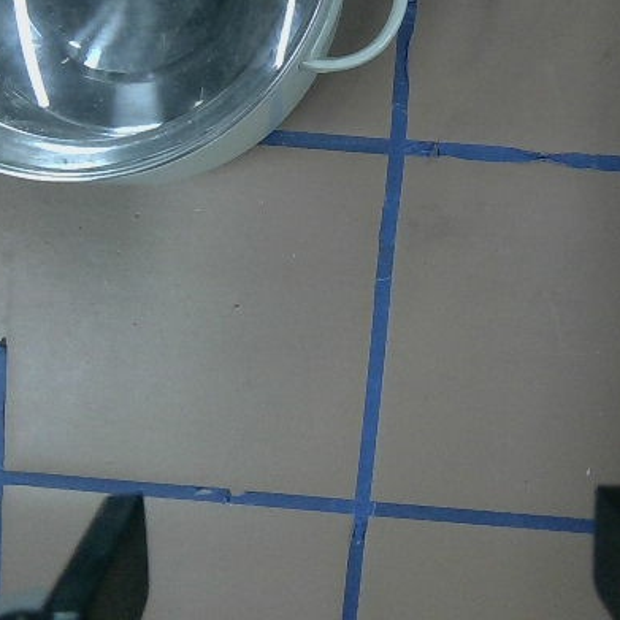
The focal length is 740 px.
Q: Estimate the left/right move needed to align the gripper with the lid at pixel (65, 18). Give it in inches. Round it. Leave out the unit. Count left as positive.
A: 6
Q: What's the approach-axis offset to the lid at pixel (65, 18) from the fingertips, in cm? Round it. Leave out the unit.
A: 25
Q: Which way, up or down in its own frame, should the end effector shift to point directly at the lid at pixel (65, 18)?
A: up
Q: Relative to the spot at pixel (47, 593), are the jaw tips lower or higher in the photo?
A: higher
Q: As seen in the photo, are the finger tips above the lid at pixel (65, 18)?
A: no
